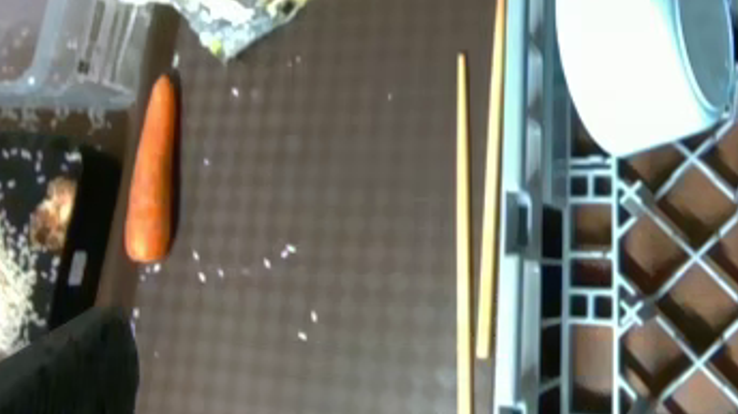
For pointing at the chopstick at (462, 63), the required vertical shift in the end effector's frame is down.
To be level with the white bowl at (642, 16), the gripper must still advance 21.2 centimetres.
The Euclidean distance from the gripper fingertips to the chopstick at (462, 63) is 36.5 centimetres.
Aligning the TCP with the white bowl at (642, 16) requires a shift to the right.
